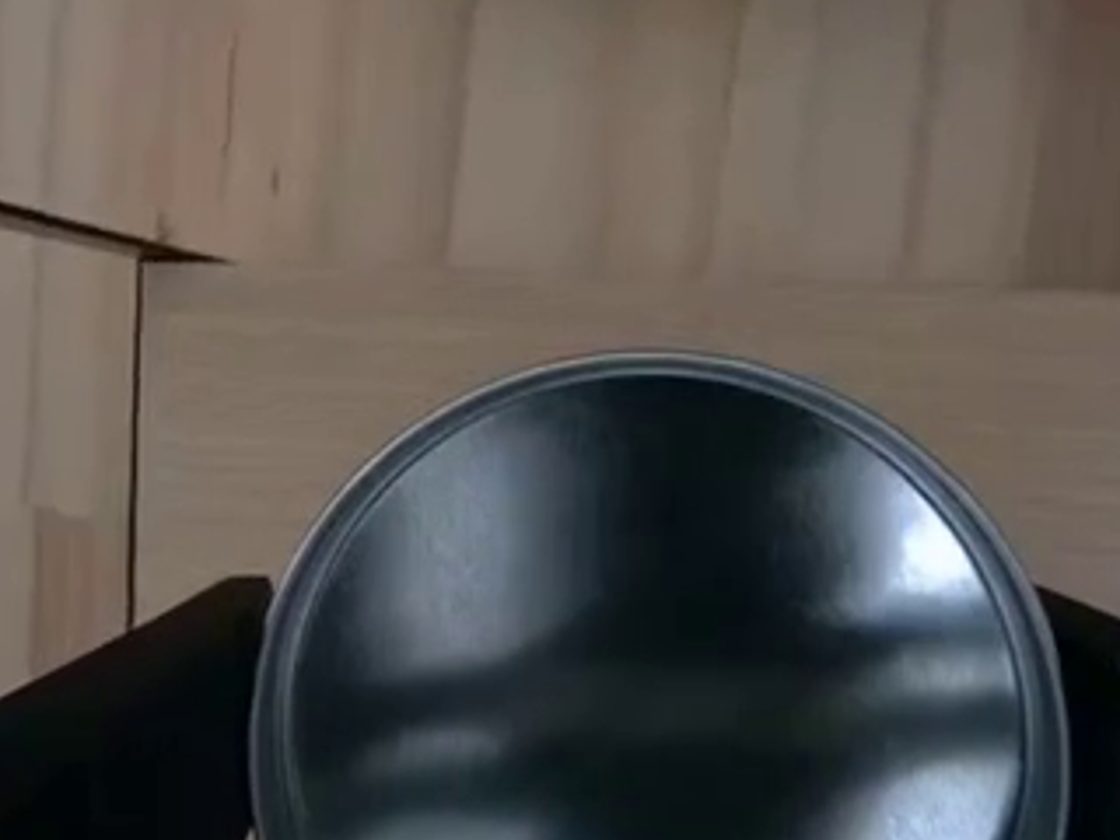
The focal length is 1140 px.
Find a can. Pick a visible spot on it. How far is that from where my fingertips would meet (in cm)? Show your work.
Where the fingertips would meet: at (662, 647), depth ≈ 11.0 cm
Can: at (652, 698), depth ≈ 8.9 cm
Ahead = object depth − fingertip depth = 8.9 − 11.0 = -2.1 cm
Right of the fingertips ≈ -0.3 cm
Down from the fingertips ≈ 0.0 cm
Straight-line distance = √(ahead² + right² + down²) = √((-2.1)² + (-0.3)² + 0.0²) = 2.1 cm
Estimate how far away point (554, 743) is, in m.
0.090
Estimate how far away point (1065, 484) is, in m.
0.177
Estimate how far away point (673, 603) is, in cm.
8.9
